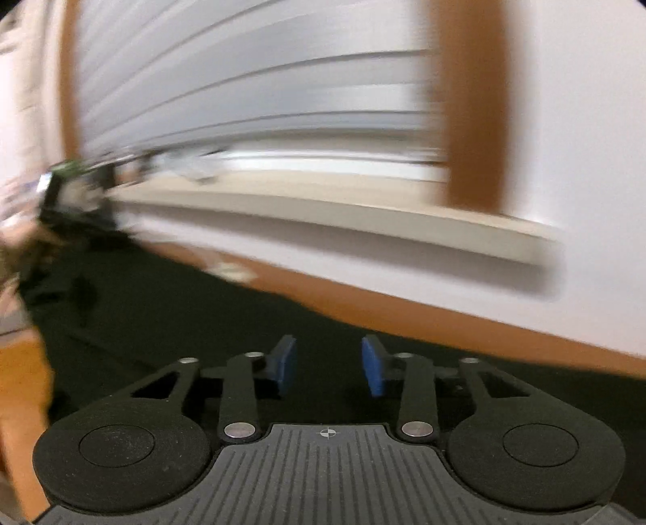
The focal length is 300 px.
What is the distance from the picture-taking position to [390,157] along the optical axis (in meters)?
0.36

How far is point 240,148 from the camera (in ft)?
1.55

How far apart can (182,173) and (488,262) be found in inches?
19.74

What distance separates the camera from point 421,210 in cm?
24.9

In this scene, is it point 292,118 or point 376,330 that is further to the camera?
point 292,118

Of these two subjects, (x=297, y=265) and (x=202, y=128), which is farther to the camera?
(x=202, y=128)

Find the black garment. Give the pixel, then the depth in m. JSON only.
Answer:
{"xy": [161, 315], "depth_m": 0.281}

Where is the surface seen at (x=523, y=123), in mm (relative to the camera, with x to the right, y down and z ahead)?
(162, -121, 193)

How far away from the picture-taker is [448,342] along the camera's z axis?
10.25 inches

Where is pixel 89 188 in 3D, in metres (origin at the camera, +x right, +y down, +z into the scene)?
(-0.697, -0.232, 0.655)

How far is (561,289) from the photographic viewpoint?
22.7 centimetres

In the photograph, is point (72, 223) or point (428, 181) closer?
point (428, 181)

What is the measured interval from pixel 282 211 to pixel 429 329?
0.630 ft

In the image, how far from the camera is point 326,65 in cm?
32.7

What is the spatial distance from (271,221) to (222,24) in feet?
1.19

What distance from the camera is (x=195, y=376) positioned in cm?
7.8

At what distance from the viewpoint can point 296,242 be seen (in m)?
0.38

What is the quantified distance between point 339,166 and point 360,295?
184 mm
